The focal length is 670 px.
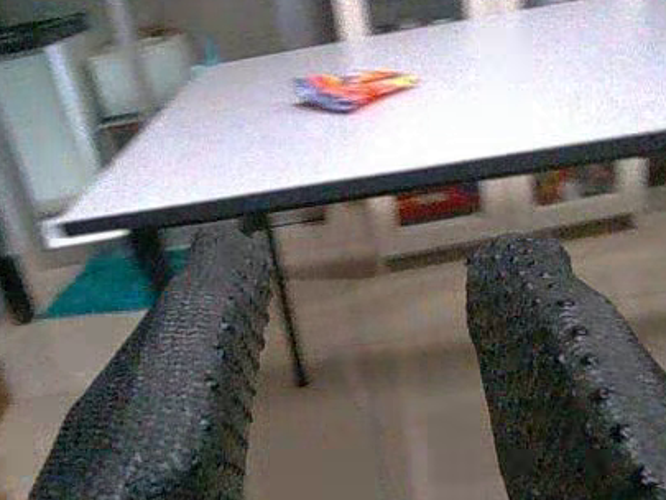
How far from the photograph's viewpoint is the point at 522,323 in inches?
3.29

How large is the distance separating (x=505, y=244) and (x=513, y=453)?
0.095 ft

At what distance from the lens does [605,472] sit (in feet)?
0.206

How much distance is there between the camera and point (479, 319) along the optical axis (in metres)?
0.102

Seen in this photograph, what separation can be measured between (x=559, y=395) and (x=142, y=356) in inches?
1.73

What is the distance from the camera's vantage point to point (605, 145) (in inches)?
21.35

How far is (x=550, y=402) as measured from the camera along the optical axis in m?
0.073

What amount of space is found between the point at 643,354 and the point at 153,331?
0.053 meters

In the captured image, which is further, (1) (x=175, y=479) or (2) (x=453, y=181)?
(2) (x=453, y=181)

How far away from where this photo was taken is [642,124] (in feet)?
1.806

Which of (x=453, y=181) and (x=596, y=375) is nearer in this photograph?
(x=596, y=375)

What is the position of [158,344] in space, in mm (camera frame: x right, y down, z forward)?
(-18, 10, 70)

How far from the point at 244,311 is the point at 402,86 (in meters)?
0.726

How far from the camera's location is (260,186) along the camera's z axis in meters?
0.589

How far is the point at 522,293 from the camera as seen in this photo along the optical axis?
0.277ft

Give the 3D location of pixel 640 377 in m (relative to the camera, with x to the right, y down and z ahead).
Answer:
(0.031, 0.013, 0.068)

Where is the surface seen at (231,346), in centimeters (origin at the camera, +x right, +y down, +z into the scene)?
(-1.1, 1.0, 7.3)

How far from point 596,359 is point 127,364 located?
0.049 m

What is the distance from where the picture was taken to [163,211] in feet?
1.938
